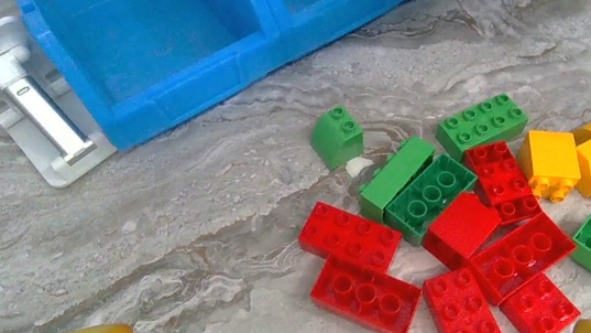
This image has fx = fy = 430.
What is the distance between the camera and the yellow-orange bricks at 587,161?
30.1 cm
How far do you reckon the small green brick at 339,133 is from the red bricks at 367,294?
11.9 cm
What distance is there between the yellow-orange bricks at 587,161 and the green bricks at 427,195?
11.4 cm
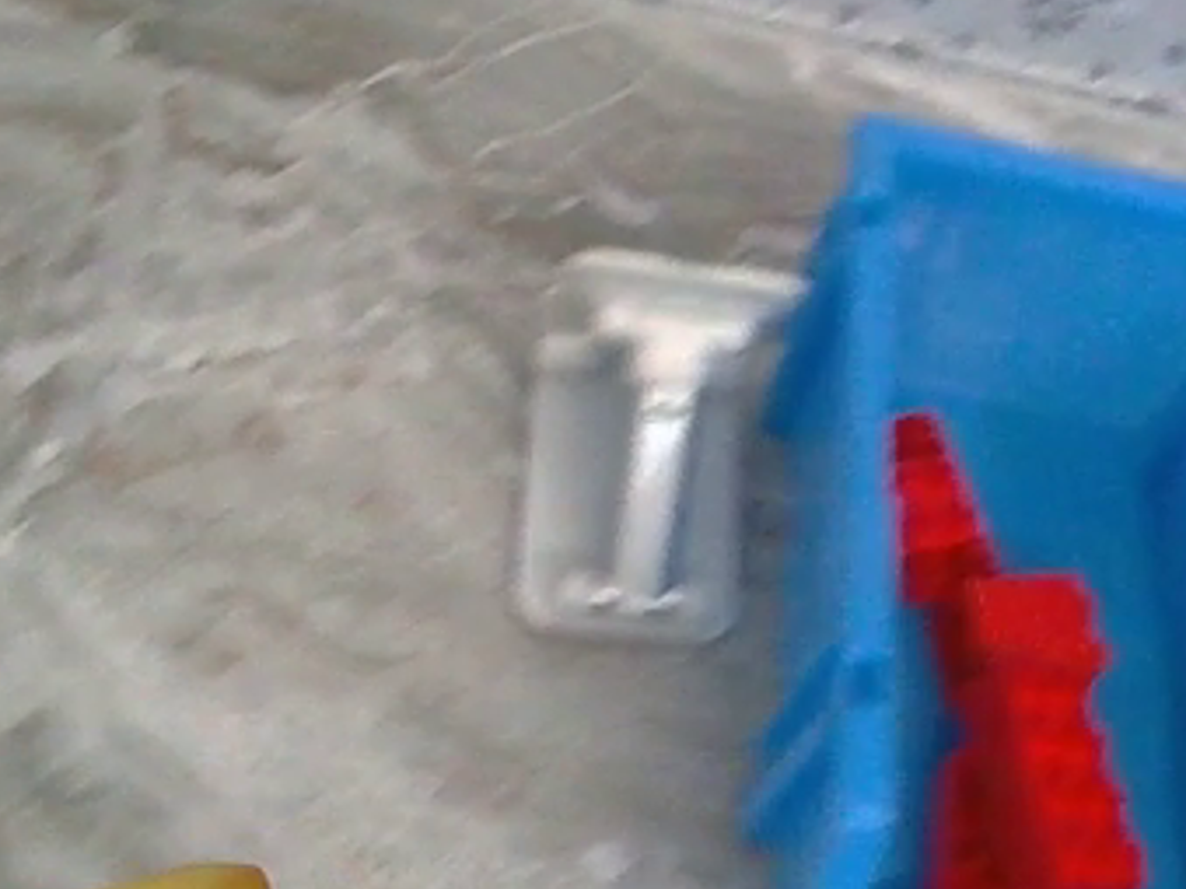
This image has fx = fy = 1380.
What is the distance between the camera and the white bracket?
38.7 cm
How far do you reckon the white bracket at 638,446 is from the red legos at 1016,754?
13.3 cm
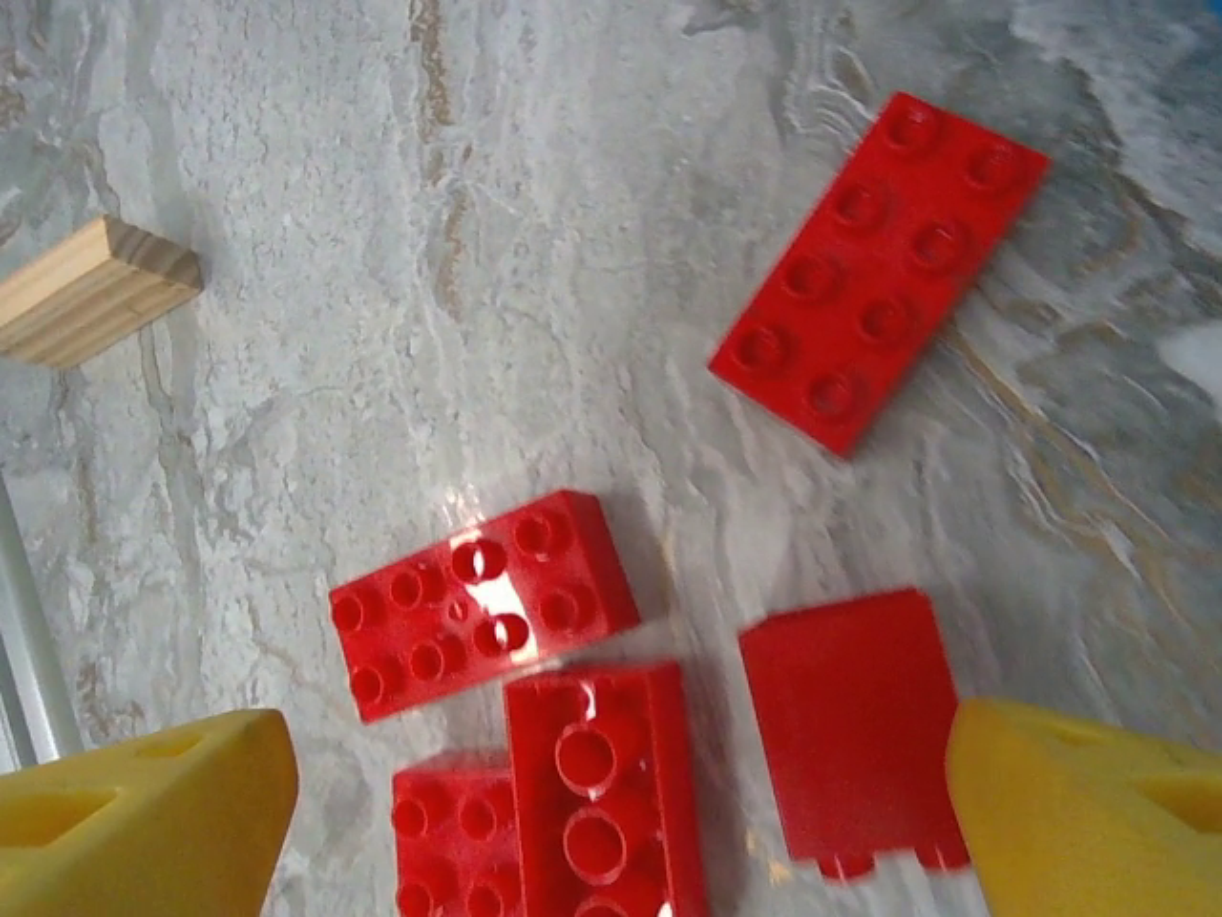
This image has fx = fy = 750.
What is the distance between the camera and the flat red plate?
13.8 cm
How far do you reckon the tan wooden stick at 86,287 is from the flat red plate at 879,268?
20.6 cm
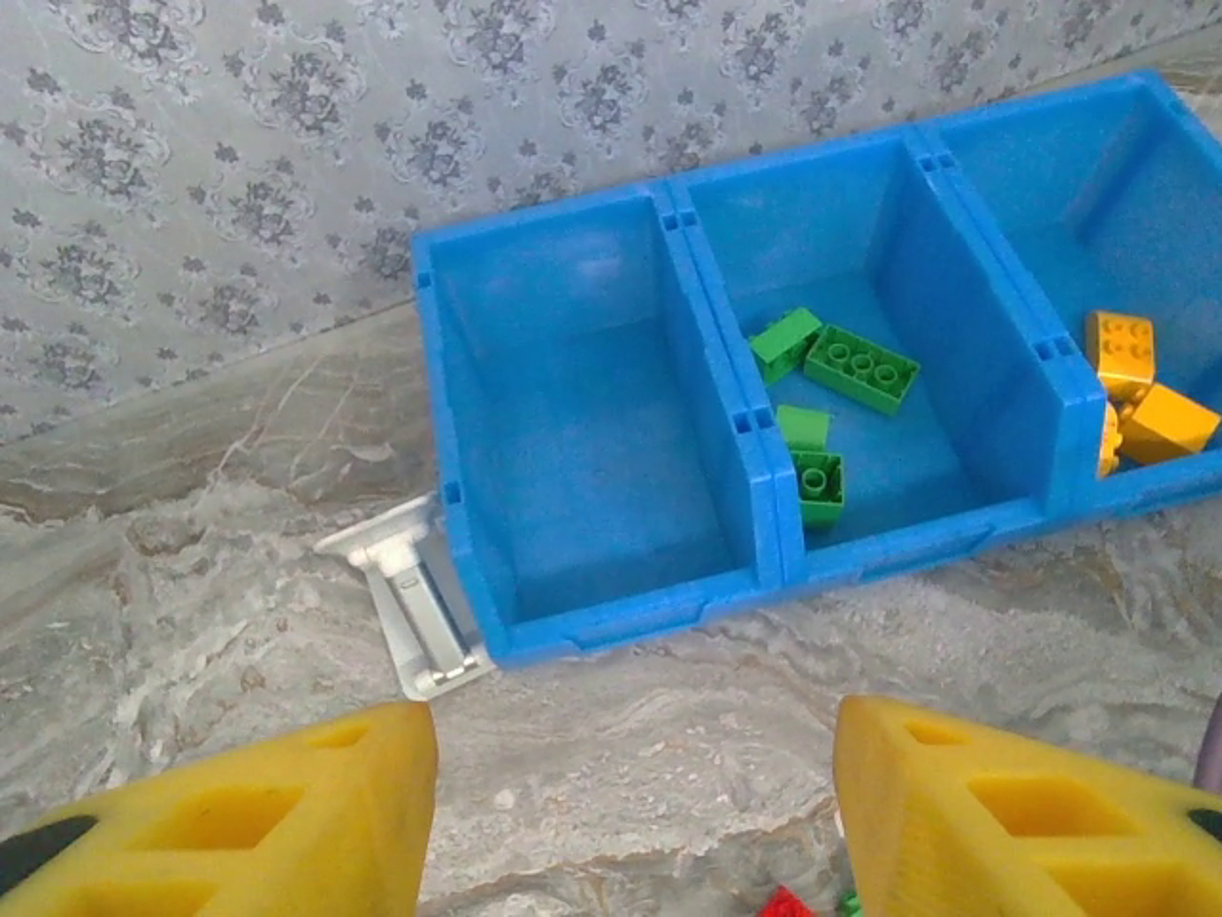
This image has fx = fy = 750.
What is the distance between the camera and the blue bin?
37.9 cm
